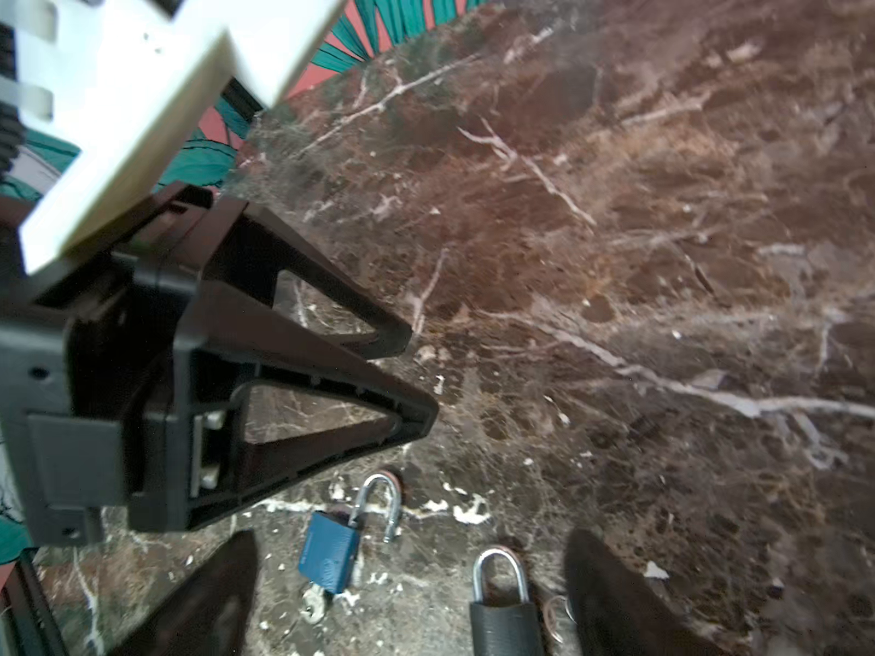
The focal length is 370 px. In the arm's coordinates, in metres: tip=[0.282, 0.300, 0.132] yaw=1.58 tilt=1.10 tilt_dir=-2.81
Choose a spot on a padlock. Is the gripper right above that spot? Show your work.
Padlock: at (505, 627)
Spot straight below the gripper: (531, 560)
Offset right in the picture ~ -0.013 m
Offset up in the picture ~ -0.025 m
Picture right, in the arm's axes = (cos(yaw), sin(yaw)) = (cos(1.58), sin(1.58)) = (-0.009, 1.000)
Picture up, in the arm's axes = (-sin(yaw), cos(yaw)) = (-1.000, -0.009)
Move = offset right * picture right + offset up * picture up = -0.013 * (-0.009, 1.000) + (-0.025) * (-1.000, -0.009) = (0.025, -0.013) m
Target = tip + move = (0.282, 0.300) + (0.025, -0.013) = (0.307, 0.287) m
Length of the move = sqrt(0.025**2 + (-0.013)**2) = 0.028 m
Lined up (within 0.02 m)? 0.028 >= 0.02, so no
